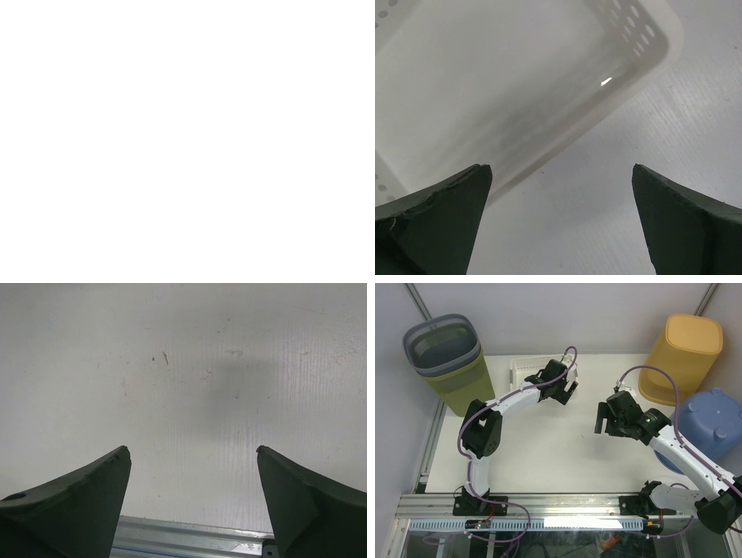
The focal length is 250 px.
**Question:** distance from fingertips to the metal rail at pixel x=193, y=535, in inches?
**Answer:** 10

